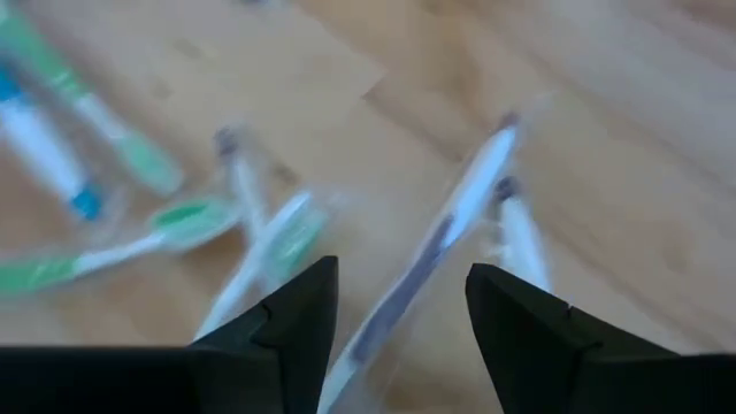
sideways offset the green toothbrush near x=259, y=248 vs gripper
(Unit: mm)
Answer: 49 mm to the left
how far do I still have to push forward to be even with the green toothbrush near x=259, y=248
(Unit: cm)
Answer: about 2.3 cm
